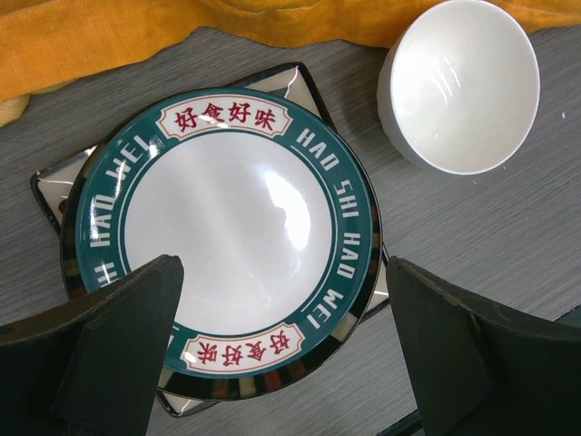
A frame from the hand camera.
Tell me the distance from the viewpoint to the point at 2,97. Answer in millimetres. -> 223mm.
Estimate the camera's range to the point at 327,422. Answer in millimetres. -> 322mm.
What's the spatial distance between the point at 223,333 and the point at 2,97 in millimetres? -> 212mm.
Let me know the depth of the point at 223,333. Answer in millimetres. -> 260mm.
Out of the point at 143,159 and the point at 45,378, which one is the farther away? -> The point at 143,159.
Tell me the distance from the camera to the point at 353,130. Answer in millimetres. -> 296mm.
